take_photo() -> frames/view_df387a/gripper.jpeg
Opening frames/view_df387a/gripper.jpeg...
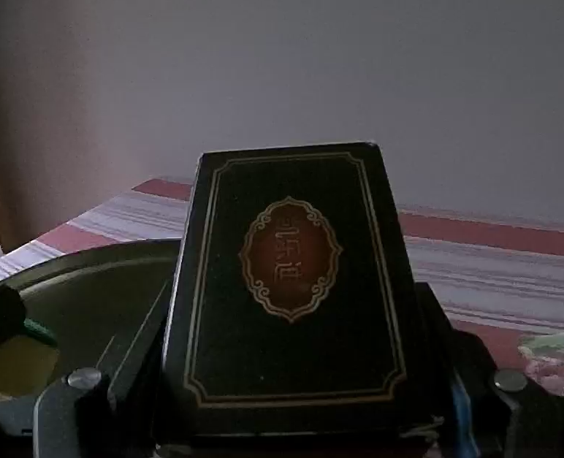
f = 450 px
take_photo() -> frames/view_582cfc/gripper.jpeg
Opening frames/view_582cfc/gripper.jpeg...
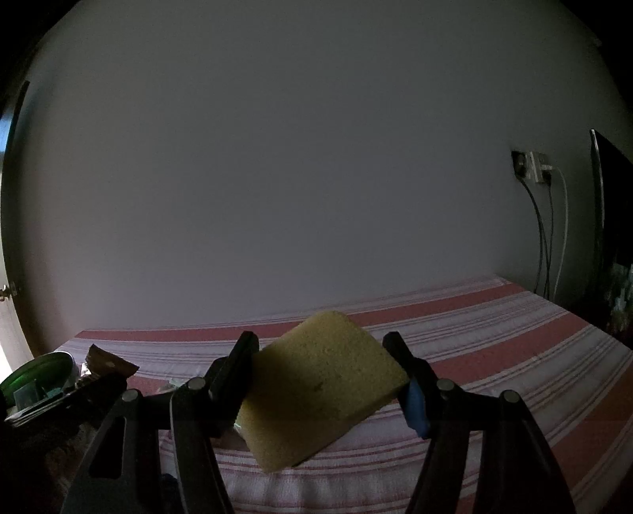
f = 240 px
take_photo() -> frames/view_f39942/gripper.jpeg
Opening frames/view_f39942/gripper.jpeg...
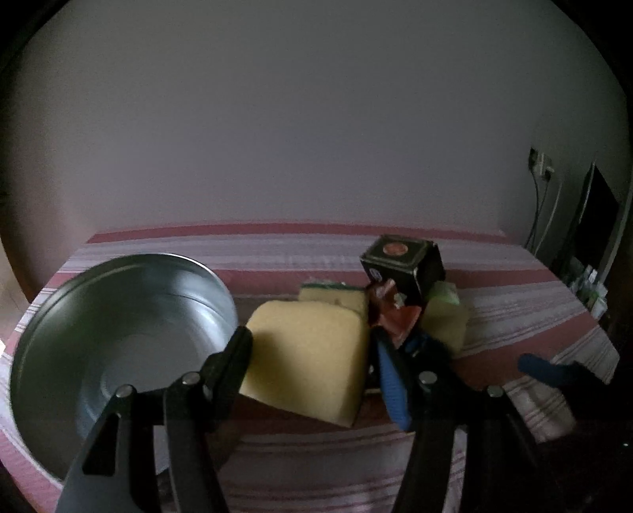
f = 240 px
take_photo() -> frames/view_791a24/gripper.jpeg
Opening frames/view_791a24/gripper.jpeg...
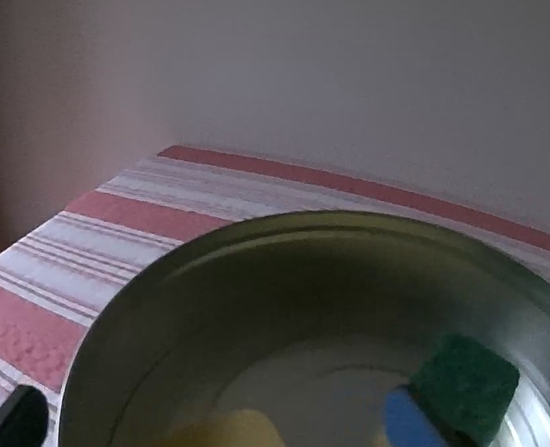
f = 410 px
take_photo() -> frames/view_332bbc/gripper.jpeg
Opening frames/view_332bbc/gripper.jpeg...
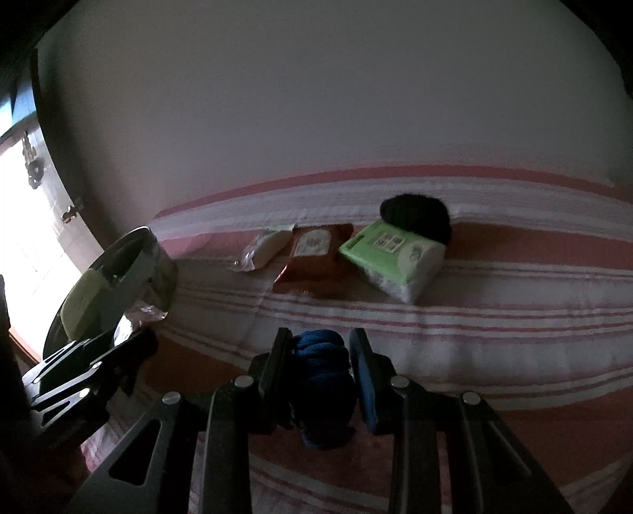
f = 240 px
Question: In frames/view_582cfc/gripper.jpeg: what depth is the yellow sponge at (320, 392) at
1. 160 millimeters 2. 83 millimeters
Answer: 2.

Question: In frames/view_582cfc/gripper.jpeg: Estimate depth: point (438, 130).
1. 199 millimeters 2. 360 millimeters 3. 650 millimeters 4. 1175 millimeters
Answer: 2.

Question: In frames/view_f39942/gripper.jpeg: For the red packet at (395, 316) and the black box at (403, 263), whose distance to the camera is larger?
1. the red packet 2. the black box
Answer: 2.

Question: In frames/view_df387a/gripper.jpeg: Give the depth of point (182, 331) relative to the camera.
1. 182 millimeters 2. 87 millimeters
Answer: 2.

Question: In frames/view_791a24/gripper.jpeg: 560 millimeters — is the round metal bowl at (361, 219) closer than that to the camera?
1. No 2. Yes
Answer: 2.

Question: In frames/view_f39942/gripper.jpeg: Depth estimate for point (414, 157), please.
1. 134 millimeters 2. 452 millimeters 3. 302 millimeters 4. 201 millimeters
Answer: 2.

